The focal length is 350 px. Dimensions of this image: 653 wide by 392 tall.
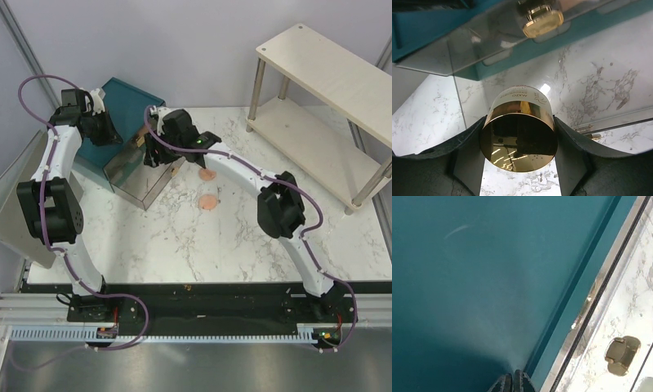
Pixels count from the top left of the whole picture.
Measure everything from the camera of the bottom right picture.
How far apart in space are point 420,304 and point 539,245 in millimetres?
53

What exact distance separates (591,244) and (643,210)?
23.9 cm

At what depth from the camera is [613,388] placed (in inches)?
14.58

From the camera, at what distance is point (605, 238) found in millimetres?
160

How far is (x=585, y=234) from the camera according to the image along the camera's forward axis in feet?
0.518

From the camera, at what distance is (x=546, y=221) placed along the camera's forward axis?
148 mm

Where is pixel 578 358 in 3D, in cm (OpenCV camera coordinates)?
(5.6, 6.5, 34.9)

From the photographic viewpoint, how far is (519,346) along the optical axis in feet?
0.484

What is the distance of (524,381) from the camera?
0.137m

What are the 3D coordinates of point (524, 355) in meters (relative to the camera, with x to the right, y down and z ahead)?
(0.001, 0.027, 0.149)

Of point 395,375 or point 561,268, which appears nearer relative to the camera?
point 395,375

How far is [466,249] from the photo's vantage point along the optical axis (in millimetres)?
134

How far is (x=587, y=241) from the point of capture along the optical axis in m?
0.159

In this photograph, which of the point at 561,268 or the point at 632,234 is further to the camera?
the point at 632,234

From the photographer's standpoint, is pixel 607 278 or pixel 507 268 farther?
pixel 607 278

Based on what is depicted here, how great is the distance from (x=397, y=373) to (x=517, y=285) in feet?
0.191

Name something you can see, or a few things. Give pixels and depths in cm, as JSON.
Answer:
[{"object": "gold drawer knob", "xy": [622, 354], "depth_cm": 31.5}]
